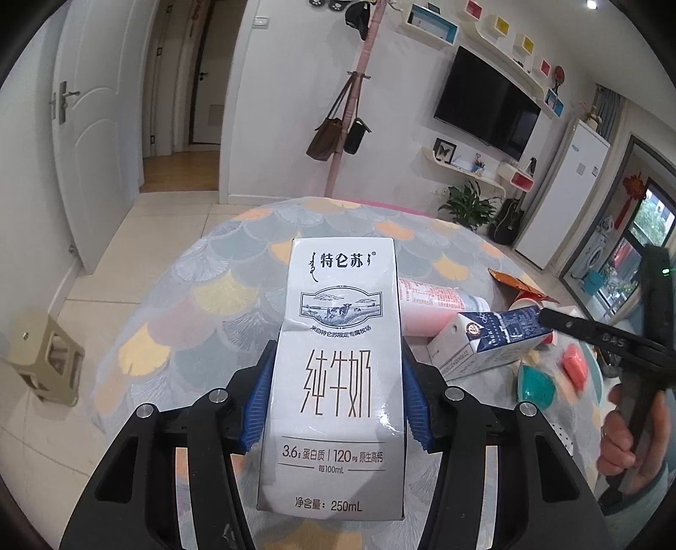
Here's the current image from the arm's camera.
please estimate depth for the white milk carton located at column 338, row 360 0.095 m.
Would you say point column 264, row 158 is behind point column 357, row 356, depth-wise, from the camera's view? Yep.
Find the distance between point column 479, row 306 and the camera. 0.217 m.
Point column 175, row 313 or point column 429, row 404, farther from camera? Point column 175, row 313.
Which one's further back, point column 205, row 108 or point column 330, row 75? Point column 205, row 108.
